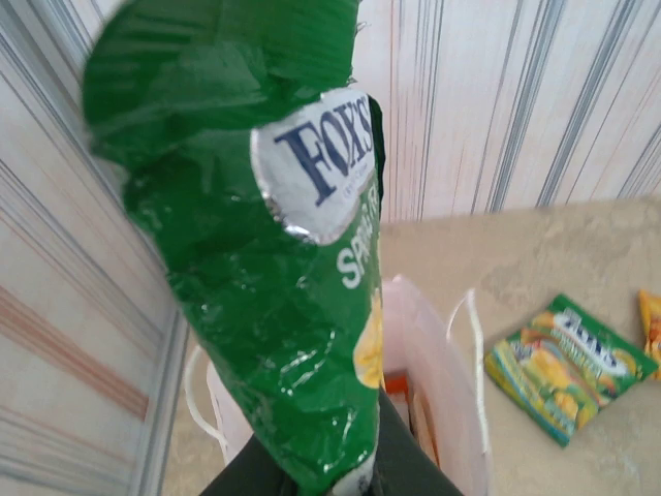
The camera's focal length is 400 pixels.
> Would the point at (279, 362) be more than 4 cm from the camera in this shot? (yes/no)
yes
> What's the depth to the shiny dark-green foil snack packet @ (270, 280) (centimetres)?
5.5 cm
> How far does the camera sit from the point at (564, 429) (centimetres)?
44.8 cm
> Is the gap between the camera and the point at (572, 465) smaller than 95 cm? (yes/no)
yes
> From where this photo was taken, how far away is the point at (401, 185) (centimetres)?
64.1 cm
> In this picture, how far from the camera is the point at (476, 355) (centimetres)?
51.3 cm
